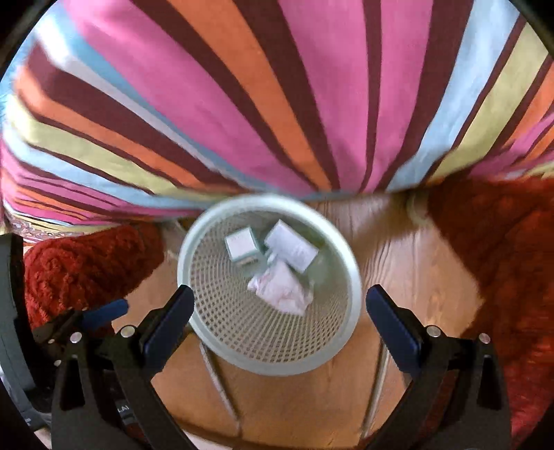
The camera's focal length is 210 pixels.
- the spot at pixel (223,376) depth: 0.549m
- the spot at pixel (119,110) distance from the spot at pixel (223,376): 0.736m
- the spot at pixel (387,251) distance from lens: 0.417m
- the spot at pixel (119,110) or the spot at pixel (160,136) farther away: the spot at pixel (160,136)
